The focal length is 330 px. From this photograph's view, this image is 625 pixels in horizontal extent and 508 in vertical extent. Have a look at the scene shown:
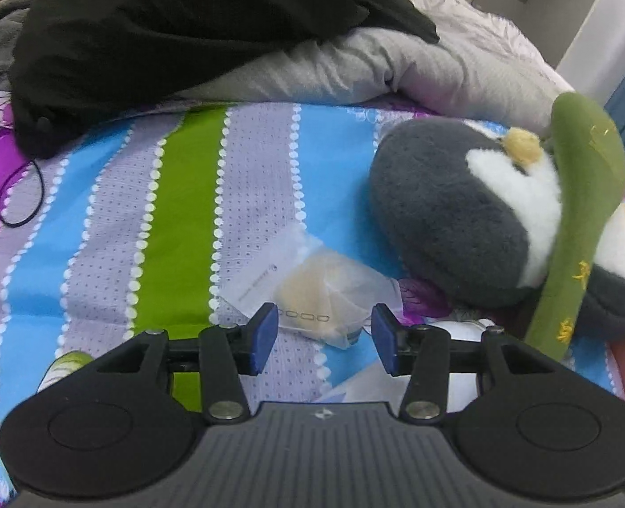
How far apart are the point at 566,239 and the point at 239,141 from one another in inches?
9.73

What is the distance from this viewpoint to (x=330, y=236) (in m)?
0.238

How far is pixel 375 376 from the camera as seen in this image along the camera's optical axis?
0.490 feet

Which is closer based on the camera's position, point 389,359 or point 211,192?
point 389,359

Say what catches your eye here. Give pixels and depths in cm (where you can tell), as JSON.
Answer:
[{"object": "clear plastic bag", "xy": [322, 292]}, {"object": "grey duvet", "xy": [415, 70], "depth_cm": 30.4}, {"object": "black garment", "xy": [171, 34], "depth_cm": 19.6}]

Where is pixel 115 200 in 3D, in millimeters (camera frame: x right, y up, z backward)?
(-140, 36, -205)

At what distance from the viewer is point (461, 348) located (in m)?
0.091

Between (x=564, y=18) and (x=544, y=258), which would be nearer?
(x=544, y=258)

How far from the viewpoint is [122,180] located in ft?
0.699

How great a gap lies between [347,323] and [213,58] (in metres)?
0.234

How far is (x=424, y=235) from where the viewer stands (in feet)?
0.623

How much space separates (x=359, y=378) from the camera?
0.150m

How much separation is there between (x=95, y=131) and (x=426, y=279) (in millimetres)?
295

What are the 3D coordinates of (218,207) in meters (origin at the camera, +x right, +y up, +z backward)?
(-0.067, 0.033, -0.229)

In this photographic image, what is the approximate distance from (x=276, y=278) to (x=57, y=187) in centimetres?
19.0

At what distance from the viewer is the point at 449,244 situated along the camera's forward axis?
0.595 ft

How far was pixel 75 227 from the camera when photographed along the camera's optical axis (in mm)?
186
